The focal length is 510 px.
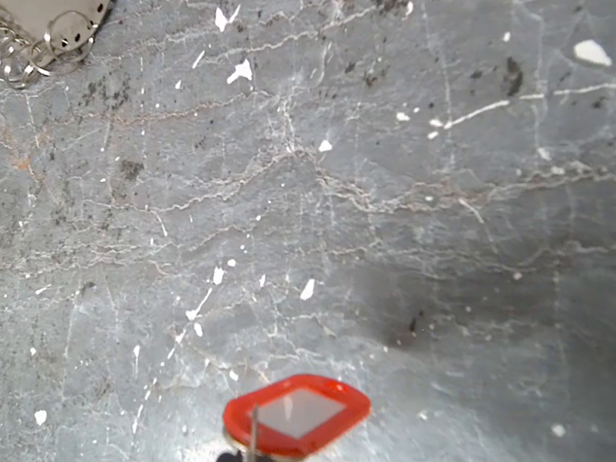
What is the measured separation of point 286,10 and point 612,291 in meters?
0.130

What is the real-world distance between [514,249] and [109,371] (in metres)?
0.159

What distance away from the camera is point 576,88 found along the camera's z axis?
0.142 m

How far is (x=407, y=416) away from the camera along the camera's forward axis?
15.5 centimetres

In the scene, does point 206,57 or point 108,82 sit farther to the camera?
point 108,82

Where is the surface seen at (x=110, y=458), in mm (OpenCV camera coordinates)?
(-80, 85, 203)

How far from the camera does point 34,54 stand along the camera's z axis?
0.246m

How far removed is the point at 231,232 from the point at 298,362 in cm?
4.9

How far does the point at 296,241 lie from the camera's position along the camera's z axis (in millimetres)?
174

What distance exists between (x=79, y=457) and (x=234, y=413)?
13.8 centimetres

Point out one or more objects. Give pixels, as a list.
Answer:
- keys (296, 414)

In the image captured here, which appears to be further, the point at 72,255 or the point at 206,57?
the point at 72,255

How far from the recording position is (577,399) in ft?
0.454

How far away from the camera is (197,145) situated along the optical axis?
0.195 meters

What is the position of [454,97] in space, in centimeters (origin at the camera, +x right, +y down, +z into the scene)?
(4.2, -3.8, 15.4)

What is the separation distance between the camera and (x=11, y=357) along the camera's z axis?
0.235 m

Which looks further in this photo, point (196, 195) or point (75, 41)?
point (75, 41)

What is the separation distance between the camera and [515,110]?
0.147 m
